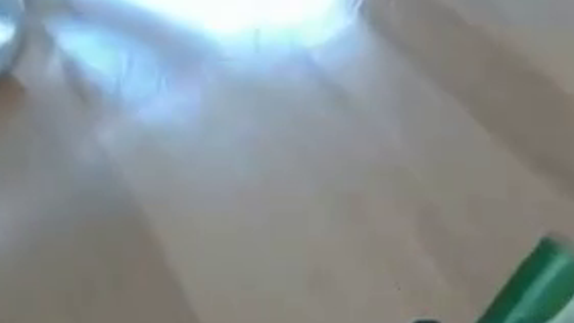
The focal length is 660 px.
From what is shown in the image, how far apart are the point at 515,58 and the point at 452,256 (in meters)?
0.075

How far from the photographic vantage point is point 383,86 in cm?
20.6

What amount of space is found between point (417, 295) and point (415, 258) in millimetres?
11

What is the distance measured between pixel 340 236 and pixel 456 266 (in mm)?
33

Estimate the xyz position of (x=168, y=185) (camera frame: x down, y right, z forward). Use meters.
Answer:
(0.007, -0.033, 0.204)

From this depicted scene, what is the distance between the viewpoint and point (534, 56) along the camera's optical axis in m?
0.194

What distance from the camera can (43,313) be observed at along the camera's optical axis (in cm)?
18.5

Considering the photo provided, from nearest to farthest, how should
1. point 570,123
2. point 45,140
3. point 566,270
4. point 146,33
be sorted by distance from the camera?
1. point 566,270
2. point 570,123
3. point 45,140
4. point 146,33

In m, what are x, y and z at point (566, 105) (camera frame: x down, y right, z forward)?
(-0.017, 0.078, 0.176)

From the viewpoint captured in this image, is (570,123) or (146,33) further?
(146,33)

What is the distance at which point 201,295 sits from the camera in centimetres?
17.2

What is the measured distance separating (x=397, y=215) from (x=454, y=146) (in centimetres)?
2.8

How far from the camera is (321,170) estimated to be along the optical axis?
0.189 m

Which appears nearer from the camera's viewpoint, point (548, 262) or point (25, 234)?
point (548, 262)

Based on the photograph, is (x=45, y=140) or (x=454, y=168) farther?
(x=45, y=140)

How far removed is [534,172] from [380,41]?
78 mm

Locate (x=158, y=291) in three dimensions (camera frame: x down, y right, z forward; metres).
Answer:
(0.034, -0.032, 0.178)

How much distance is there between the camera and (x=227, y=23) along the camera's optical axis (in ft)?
0.837

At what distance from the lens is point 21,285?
195 millimetres

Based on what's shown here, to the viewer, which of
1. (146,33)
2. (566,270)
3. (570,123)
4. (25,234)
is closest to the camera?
(566,270)

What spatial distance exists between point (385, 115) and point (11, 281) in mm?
113

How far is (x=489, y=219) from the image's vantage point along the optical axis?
0.159 metres

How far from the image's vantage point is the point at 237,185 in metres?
0.195
